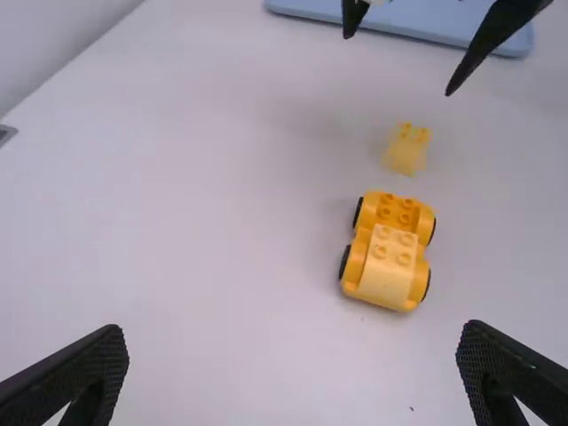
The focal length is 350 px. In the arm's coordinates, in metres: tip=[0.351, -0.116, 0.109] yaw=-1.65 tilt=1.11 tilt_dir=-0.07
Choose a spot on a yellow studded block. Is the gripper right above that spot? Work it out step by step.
Yellow studded block: pixel (409, 141)
Where the gripper would land: (301, 417)
Gap right in the image ≈ 0.108 m
Gap up in the image ≈ 0.222 m
Image right, in the arm's axes = (cos(yaw), sin(yaw)) = (cos(-1.65), sin(-1.65)) = (-0.079, -0.997)
Image up, in the arm's axes = (-sin(yaw), cos(yaw)) = (0.997, -0.079)
Move = gap right × image right + gap up × image up = 0.108 × (-0.079, -0.997) + 0.222 × (0.997, -0.079) = (0.213, -0.125) m
Target = tip + move = (0.351, -0.116) + (0.213, -0.125) = (0.564, -0.241) m
Distance to move = √(0.213² + (-0.125)²) = 0.247 m
Lined up (within 0.02 m)? 0.247 ≥ 0.02, so no
